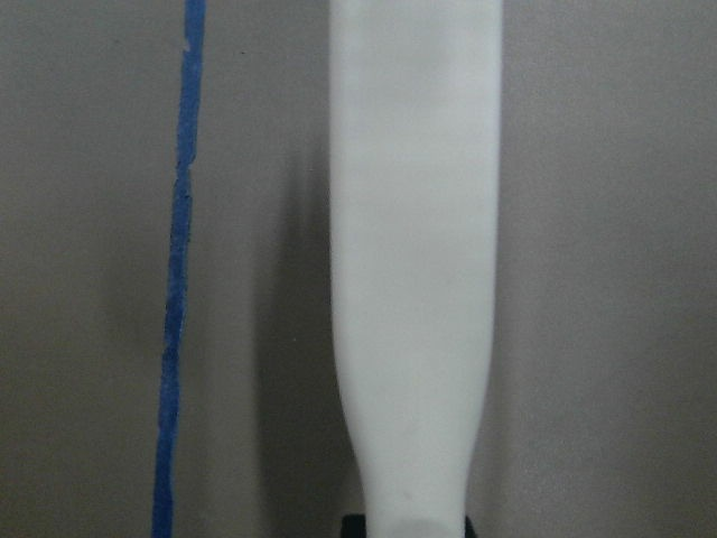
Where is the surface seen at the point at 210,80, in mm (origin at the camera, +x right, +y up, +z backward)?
(-73, 91, -252)

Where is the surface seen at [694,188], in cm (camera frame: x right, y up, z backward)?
(15.7, 3.7, -24.3)

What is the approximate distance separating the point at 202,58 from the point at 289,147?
0.203 feet

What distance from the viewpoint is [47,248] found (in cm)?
25.1

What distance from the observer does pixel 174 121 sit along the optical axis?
25.2 cm

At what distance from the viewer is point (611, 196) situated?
0.244 m

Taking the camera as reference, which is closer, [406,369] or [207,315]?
[406,369]

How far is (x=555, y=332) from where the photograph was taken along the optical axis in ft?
0.798

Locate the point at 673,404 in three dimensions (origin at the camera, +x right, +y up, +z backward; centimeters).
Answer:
(14.6, -6.4, -24.0)

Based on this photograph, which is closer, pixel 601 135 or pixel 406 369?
pixel 406 369

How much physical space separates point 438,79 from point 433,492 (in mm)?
99

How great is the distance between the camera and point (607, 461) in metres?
0.240

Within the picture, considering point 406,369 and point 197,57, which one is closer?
point 406,369

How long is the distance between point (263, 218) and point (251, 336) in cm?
5.7

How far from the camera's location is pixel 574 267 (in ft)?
0.800

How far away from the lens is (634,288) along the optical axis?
243 millimetres

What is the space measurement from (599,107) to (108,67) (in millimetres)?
239

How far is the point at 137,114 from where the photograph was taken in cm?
25.3

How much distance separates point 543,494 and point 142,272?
0.216 meters

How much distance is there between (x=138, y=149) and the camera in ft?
0.827

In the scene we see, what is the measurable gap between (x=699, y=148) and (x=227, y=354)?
9.59 inches
